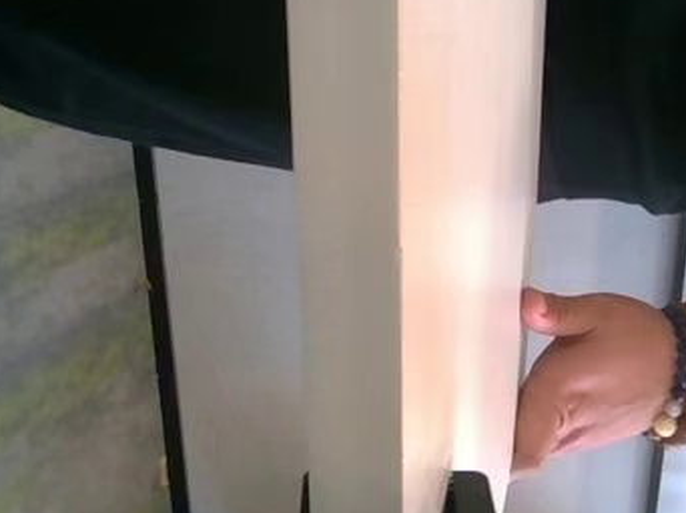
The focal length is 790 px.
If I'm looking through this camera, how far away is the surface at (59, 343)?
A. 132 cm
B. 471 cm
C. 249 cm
A.
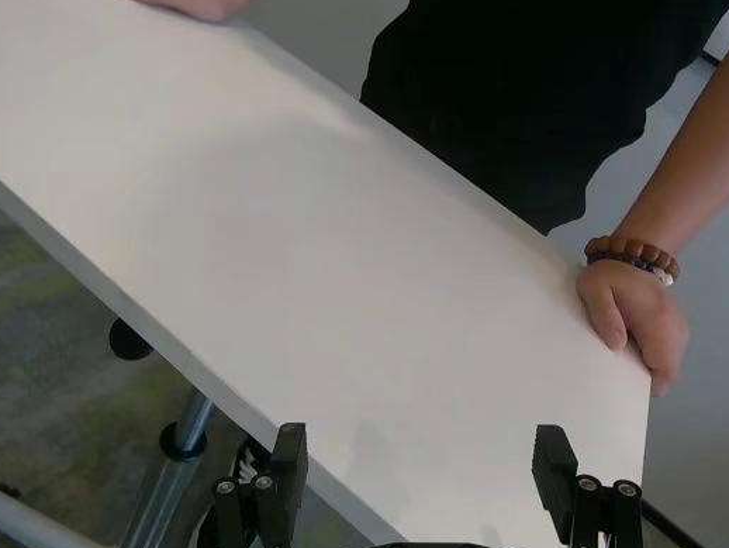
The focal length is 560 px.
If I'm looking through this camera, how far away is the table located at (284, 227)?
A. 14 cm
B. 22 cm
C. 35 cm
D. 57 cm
C.
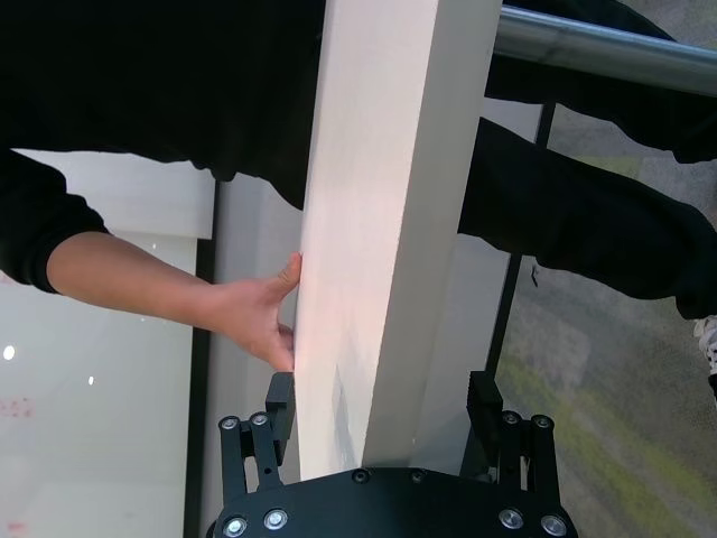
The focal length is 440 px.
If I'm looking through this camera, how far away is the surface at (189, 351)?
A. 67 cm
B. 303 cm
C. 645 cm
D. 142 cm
D.
